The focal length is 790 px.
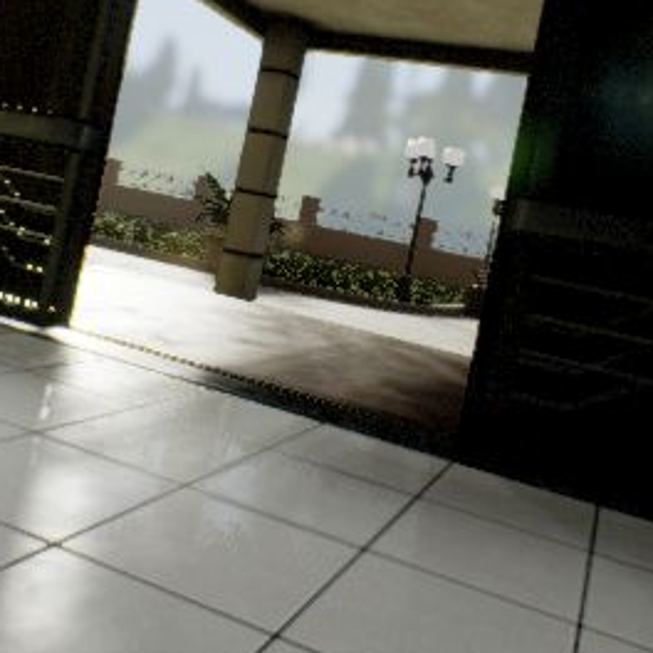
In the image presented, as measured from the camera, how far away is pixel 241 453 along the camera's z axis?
251 cm

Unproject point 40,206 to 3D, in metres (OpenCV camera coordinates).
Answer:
(-1.39, -0.61, 3.84)

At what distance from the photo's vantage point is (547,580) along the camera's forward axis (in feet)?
6.63

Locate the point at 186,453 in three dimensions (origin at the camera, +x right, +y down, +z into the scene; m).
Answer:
(-0.40, 0.35, 2.40)

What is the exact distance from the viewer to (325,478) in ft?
7.99

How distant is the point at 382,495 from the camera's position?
7.83 feet

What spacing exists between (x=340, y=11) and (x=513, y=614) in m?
8.01

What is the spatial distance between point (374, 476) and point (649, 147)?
156 cm

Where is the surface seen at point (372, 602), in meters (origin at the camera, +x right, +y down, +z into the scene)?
(0.10, 0.55, 1.72)

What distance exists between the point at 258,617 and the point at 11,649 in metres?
0.44

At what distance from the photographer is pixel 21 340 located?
11.3 ft

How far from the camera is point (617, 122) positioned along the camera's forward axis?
2.87 m

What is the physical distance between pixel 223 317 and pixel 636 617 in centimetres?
359

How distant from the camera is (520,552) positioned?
2161 mm

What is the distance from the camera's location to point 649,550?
239cm

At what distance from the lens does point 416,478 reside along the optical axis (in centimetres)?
262

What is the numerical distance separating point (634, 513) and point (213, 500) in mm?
1456

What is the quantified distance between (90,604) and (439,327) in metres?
12.1
